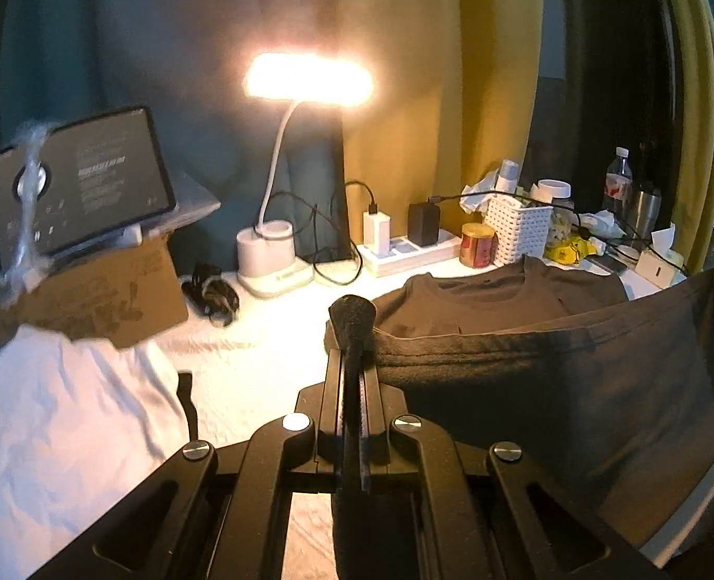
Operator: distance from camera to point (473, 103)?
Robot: about 45 cm
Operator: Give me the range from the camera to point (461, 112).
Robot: about 47 cm
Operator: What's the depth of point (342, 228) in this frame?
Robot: about 51 cm
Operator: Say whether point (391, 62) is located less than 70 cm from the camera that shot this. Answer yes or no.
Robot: yes
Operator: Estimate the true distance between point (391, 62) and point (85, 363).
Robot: about 52 cm
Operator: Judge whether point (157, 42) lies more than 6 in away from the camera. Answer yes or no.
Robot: yes
